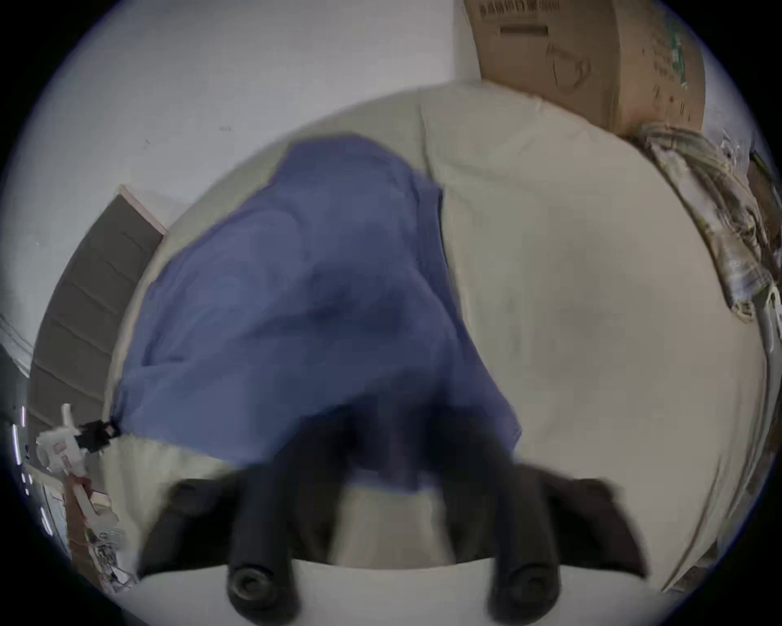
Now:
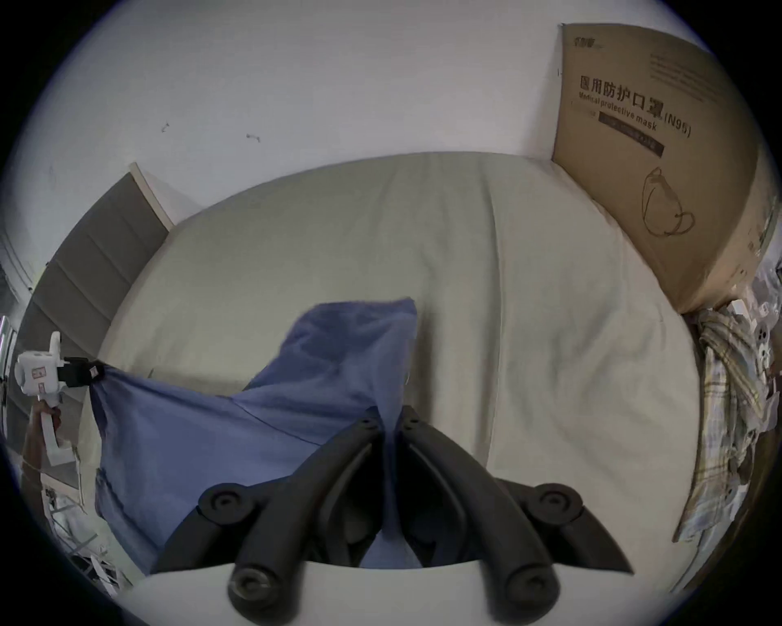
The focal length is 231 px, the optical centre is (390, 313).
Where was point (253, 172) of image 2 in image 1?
[229, 158]
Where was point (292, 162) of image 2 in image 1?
[261, 140]
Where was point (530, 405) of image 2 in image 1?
[463, 165]
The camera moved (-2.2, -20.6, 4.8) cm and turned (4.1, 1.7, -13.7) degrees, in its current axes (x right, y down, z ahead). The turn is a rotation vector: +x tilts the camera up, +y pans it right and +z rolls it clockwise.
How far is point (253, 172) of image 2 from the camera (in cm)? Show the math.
Same point in image 1: (229, 158)
Lens distortion: too large to triangulate
Depth by eye ≈ 58.5 cm
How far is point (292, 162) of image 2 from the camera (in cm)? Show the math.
Same point in image 1: (261, 140)
Lens distortion: too large to triangulate
Depth by eye ≈ 58.1 cm
